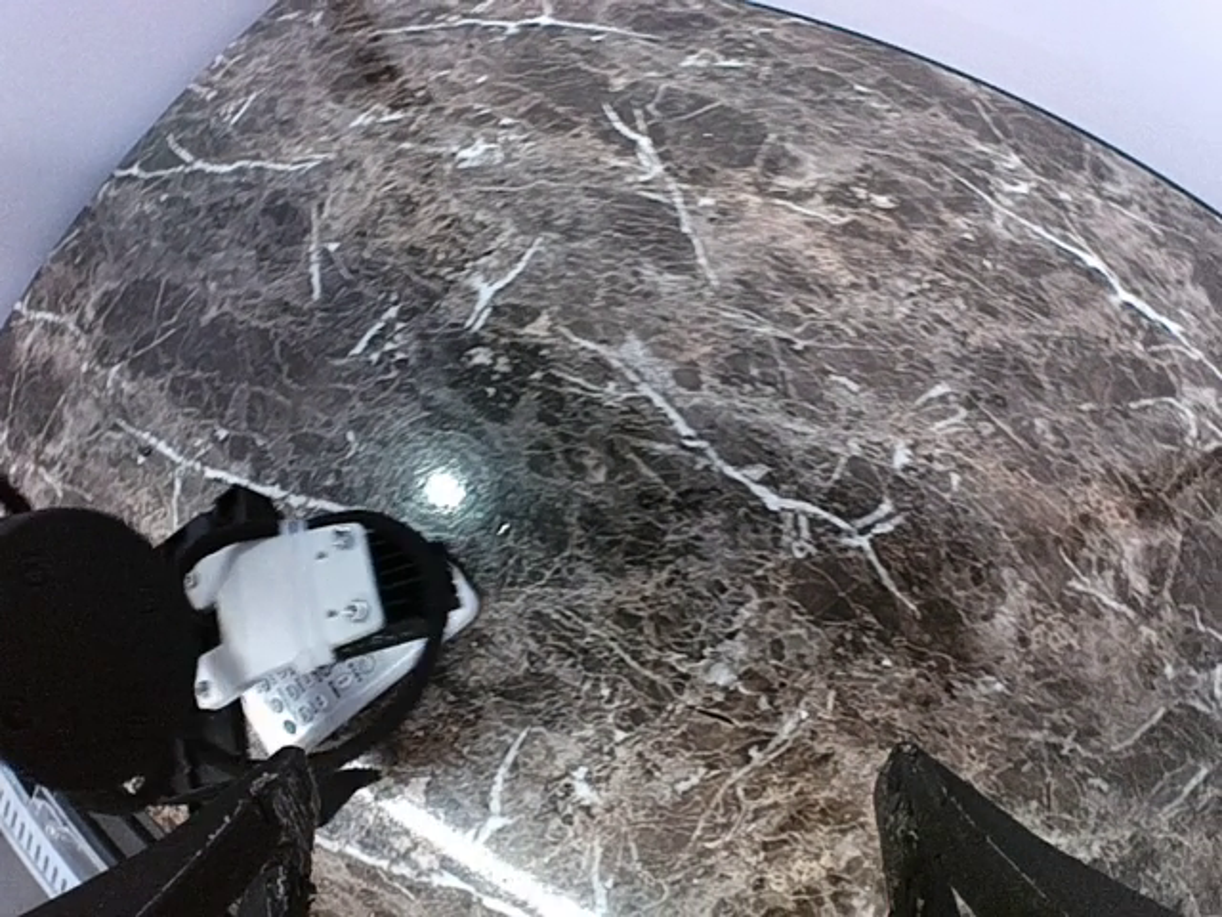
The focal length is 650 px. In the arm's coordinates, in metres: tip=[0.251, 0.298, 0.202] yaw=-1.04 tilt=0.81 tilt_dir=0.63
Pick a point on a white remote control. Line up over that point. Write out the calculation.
White remote control: at (291, 707)
Going straight down, the gripper lands at: (640, 729)
Offset right in the image ≈ -0.166 m
Offset up in the image ≈ 0.001 m
Image right, in the arm's axes = (cos(yaw), sin(yaw)) = (cos(-1.04), sin(-1.04)) = (0.506, -0.862)
Image up, in the arm's axes = (-sin(yaw), cos(yaw)) = (0.862, 0.506)
Move = offset right · image right + offset up · image up = -0.166 · (0.506, -0.862) + 0.001 · (0.862, 0.506) = (-0.083, 0.144) m
Goal = tip + move = (0.251, 0.298) + (-0.083, 0.144) = (0.168, 0.442) m
Distance to move = √((-0.083)² + 0.144²) = 0.166 m
Lined up before the move (within 0.02 m)? 0.166 ≥ 0.02, so no
